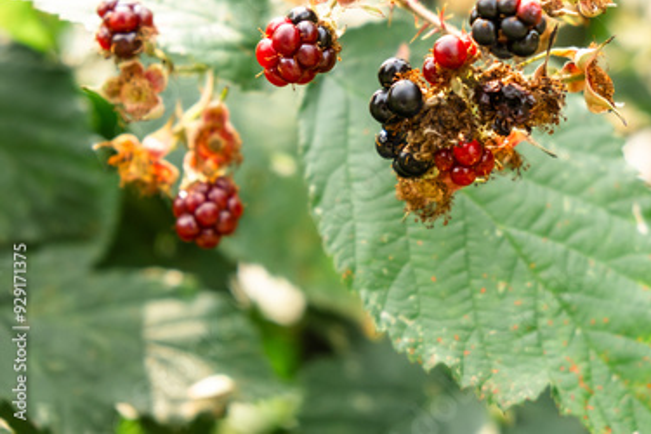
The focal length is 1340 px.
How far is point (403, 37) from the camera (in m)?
0.295
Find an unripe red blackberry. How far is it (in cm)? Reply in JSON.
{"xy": [297, 47], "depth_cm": 24.3}
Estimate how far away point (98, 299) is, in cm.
33.9
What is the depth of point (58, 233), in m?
0.349
